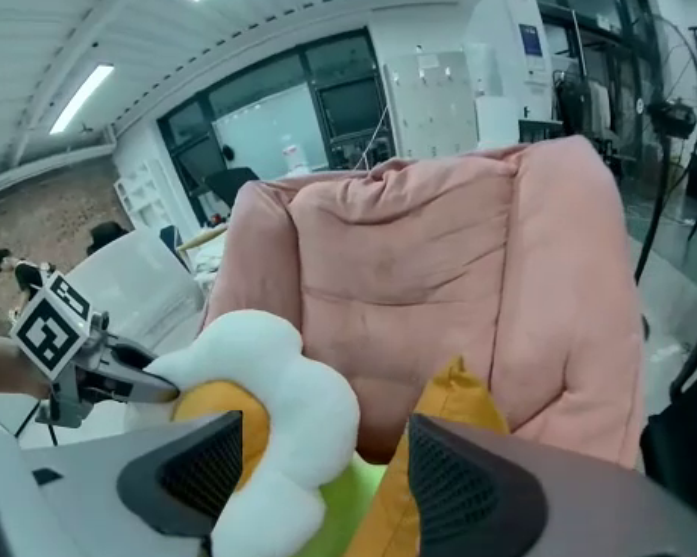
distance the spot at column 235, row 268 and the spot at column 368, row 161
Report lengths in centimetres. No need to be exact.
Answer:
Just about 341 centimetres.
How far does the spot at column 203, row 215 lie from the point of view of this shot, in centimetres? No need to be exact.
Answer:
Maybe 391 centimetres.
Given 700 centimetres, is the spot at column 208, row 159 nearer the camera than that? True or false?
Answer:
true
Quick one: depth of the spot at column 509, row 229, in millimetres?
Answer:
It's roughly 292 millimetres from the lens.
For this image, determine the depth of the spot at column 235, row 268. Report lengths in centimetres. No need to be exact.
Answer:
Its depth is about 40 centimetres.
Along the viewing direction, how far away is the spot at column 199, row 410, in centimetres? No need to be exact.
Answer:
About 19 centimetres.
